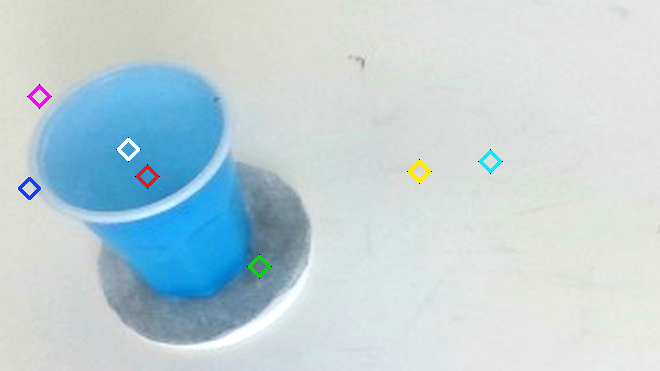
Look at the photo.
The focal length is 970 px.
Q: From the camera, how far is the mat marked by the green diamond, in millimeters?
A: 407mm
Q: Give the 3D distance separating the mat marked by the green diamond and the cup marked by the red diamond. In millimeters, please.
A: 62mm
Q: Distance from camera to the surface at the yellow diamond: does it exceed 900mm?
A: nope
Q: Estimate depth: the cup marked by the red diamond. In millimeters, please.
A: 376mm
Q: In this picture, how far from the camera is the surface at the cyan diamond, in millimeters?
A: 428mm
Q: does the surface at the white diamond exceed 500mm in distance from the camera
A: nope
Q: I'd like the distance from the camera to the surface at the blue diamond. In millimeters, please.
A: 463mm
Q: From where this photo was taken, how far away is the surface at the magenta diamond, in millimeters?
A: 498mm
